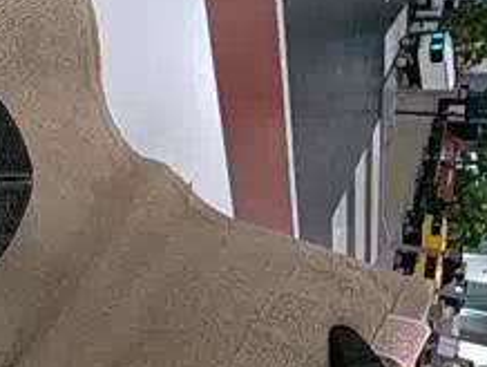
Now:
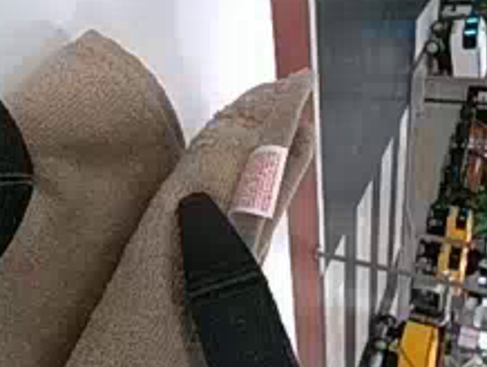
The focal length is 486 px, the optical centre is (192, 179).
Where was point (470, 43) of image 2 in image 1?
[437, 57]
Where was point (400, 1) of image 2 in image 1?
[369, 17]
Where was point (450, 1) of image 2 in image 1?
[417, 17]
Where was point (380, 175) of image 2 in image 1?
[355, 185]
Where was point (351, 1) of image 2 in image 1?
[320, 15]
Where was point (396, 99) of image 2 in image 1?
[368, 111]
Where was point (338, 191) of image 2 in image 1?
[312, 199]
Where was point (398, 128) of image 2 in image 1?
[371, 139]
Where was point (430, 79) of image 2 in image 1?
[400, 92]
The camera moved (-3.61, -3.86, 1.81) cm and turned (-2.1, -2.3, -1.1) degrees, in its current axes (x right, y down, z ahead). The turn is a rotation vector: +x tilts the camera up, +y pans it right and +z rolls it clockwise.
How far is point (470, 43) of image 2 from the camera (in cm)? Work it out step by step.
In image 1: (437, 57)
Lens distortion: small
With the camera's turn undone = (437, 57) rotated by (2.1, 2.3, 1.1) degrees = (467, 40)
Disparity in x = 467 − 470 = -3 px, too small to triangulate
Depth ≈ 628.8 cm
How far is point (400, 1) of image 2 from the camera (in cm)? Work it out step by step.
In image 1: (369, 17)
Lens distortion: small
With the camera's turn undone = (369, 17) rotated by (2.1, 2.3, 1.1) degrees = (397, -2)
Disparity in x = 397 − 400 = -3 px, too small to triangulate
Depth ≈ 500.7 cm
